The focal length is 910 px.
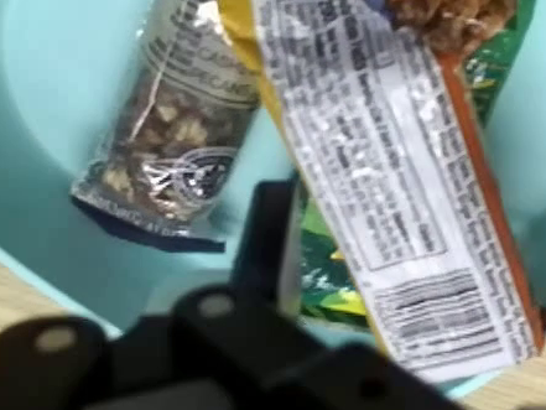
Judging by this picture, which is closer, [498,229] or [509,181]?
[498,229]

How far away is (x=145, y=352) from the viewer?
119 mm

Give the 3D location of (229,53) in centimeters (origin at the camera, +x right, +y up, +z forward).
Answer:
(-1.0, 3.6, 21.7)

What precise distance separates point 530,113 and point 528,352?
0.208ft

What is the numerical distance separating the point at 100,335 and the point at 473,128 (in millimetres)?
105

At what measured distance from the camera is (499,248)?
0.674ft

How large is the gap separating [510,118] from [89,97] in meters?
0.116

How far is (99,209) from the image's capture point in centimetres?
25.8

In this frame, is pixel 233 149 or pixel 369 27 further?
pixel 233 149

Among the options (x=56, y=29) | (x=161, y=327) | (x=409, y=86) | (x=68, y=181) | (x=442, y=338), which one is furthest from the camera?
(x=68, y=181)

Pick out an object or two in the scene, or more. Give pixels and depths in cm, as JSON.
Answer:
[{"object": "white-backed bar", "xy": [383, 167], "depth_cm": 19.7}]

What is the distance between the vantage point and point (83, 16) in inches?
9.56

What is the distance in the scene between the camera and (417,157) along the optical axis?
19.5 cm

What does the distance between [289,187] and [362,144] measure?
0.154 ft

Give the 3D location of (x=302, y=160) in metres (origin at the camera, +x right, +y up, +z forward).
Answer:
(0.007, 0.010, 0.198)

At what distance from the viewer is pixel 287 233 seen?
13.8cm

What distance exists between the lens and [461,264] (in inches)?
8.21

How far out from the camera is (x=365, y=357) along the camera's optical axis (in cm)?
9.8
